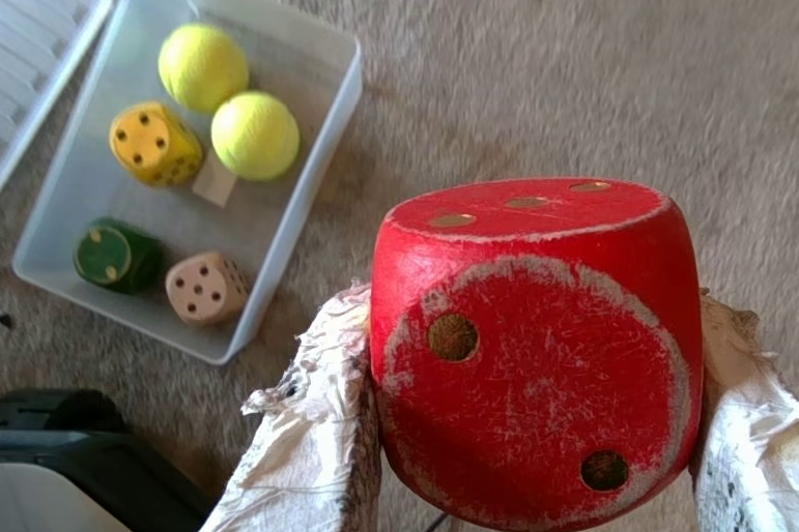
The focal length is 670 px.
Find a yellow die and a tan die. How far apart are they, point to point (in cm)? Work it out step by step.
Yellow die: pixel (153, 143), depth ≈ 52.7 cm
Tan die: pixel (205, 286), depth ≈ 53.7 cm
Gap in the image plane ≈ 11.8 cm
Depth gap = 53.7 - 52.7 = 1.0 cm
Total distance = √(gap in the image plane² + depth gap²) = √(11.8² + 1.0²) = 11.8 cm
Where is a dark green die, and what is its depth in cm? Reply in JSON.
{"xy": [112, 256], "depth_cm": 53.4}
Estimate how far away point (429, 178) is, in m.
0.580
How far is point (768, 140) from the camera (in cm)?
57.6
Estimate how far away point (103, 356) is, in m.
0.597
